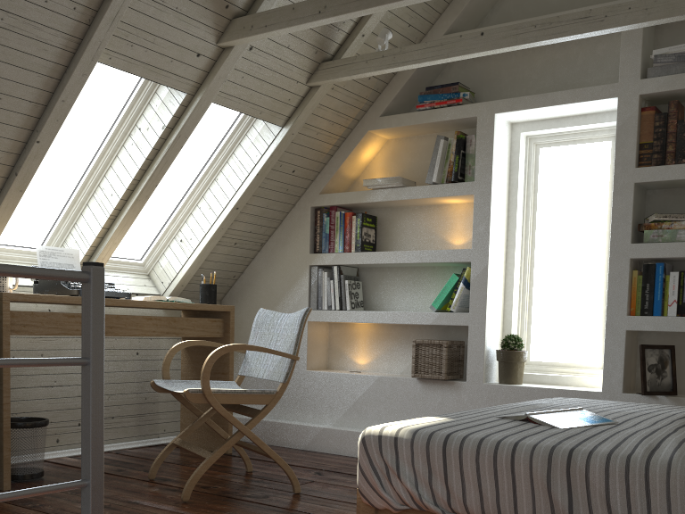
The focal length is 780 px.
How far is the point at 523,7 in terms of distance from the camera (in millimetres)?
4171

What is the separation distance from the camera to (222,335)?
167 inches

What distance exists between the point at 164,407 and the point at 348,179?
1.70 meters

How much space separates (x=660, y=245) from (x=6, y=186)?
2782 millimetres

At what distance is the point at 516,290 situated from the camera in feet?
13.3

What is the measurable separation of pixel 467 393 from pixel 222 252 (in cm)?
166

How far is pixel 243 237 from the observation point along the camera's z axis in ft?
15.2

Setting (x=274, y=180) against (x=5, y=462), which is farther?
(x=274, y=180)

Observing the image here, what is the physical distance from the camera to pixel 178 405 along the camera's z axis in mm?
4634

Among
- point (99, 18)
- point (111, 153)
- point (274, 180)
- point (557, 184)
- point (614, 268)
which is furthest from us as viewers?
point (274, 180)

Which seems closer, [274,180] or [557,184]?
[557,184]

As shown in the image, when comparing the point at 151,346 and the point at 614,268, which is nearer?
the point at 614,268

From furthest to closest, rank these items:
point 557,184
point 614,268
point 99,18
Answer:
point 557,184
point 614,268
point 99,18

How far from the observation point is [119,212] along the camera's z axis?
3.90 metres

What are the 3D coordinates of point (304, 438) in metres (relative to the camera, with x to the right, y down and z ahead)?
(-0.22, 1.03, 4.40)

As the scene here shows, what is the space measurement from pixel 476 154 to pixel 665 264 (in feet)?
3.56

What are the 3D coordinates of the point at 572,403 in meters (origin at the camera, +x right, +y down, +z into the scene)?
(0.83, 0.52, 2.76)

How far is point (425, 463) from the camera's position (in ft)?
6.26

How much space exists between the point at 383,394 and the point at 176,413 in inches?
51.0

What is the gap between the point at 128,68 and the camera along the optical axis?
11.0 feet

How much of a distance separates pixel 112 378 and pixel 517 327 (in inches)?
86.4

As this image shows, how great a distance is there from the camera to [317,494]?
3.20m

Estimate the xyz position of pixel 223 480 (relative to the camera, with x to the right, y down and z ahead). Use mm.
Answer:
(-543, 1005, 3467)
